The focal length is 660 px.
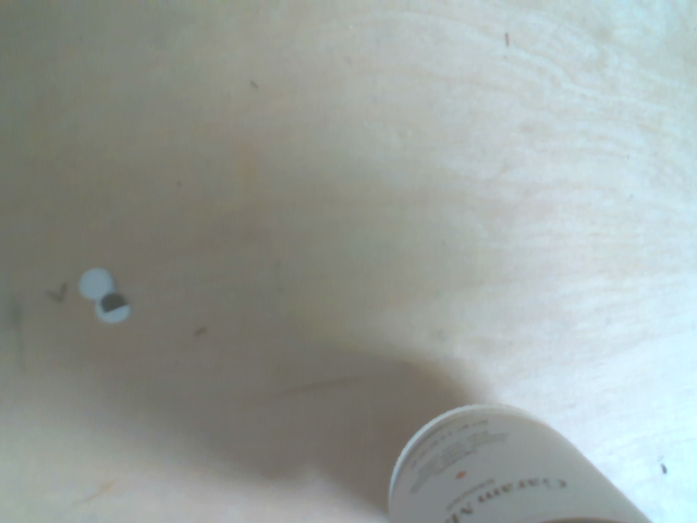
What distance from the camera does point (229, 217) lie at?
0.173 meters

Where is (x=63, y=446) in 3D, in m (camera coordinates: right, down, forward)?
(-0.074, 0.048, 0.173)

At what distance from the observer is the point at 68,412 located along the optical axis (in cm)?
17.3

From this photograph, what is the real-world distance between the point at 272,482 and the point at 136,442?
0.037 meters

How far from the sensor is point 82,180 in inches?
6.77

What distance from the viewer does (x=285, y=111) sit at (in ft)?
0.569

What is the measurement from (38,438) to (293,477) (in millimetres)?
67

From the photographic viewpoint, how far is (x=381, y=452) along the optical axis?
0.176 m

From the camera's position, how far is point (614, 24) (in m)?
0.175

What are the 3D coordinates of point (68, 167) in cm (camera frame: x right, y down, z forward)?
(-7.2, -2.5, 17.2)

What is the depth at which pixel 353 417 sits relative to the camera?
17.5cm

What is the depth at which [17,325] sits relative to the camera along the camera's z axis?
0.172 meters

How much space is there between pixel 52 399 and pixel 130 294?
3.4 centimetres

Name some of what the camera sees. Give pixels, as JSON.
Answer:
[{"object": "labelled jar", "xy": [501, 472]}]

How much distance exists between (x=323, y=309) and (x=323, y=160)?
0.129ft
